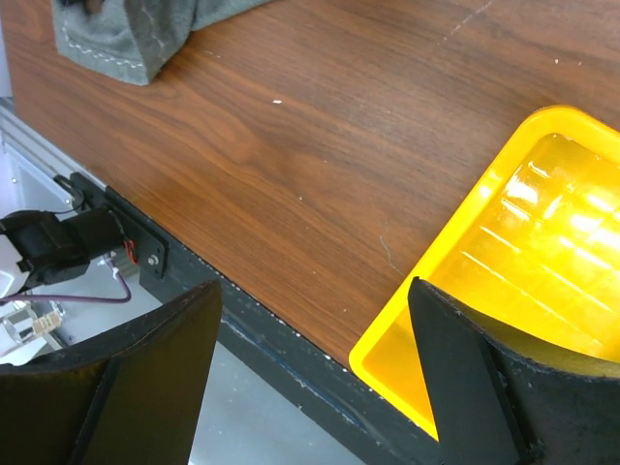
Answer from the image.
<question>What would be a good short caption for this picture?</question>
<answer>Gripper above a wooden table with a yellow tray</answer>
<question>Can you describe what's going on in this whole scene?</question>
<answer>A camera looks down past two dark gripper fingers at a wood-grain tabletop. An empty-looking yellow plastic tray sits at the right, and a piece of grey-green fabric lies at the top left. Beyond the table's dark edge, some black and white equipment with wires is visible on the left.</answer>
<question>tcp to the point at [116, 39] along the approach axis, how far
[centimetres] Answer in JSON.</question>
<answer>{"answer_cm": 33.0}</answer>
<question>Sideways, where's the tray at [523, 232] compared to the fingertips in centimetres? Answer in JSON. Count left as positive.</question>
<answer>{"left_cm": -14.6}</answer>
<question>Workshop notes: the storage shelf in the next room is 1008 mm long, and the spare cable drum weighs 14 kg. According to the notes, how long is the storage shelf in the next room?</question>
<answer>1008 mm</answer>
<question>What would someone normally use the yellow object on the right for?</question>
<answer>Holding or carrying small items</answer>
